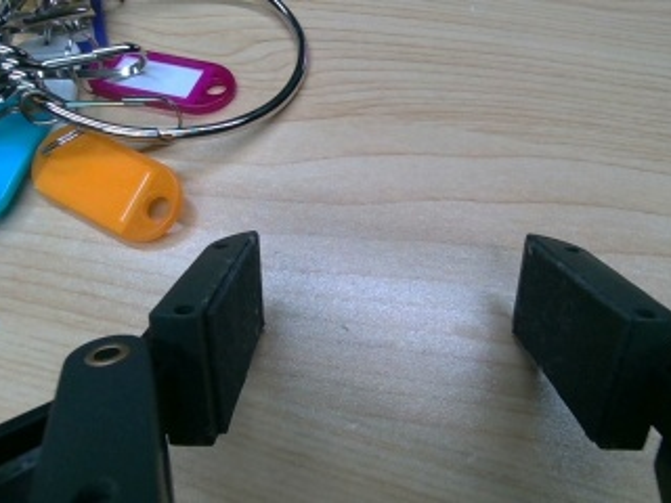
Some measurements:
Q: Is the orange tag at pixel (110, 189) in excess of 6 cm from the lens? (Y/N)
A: Y
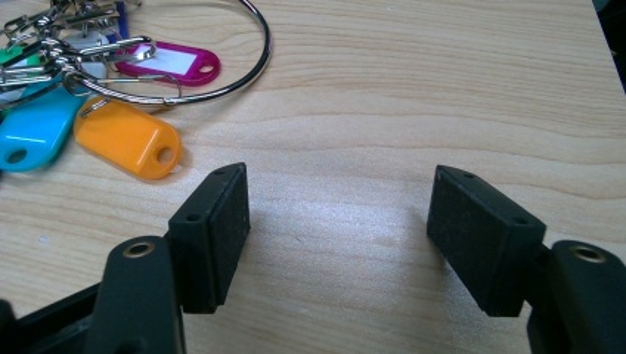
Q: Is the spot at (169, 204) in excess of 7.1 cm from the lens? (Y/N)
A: Y
